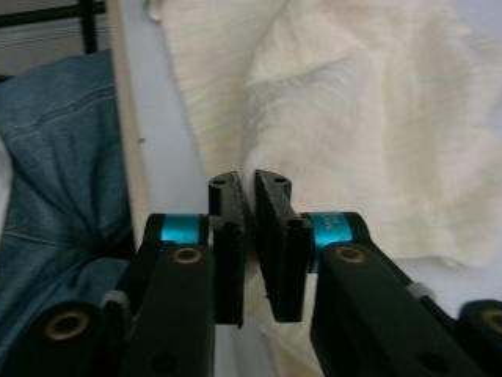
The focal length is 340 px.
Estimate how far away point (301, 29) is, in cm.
20.3
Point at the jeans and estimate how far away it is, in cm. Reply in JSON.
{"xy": [50, 109], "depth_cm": 31.4}
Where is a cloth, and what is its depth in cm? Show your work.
Location: (356, 85)
Opposite edges: (195, 133), (490, 133)
Apparent size = 490 - 195 = 295 px
Real size ≈ 15.6 cm
Distance = focal length · real size / apparent size = 340 · 15.6 / 295 = 18.0 cm
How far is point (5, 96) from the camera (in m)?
0.321
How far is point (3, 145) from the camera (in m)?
0.290
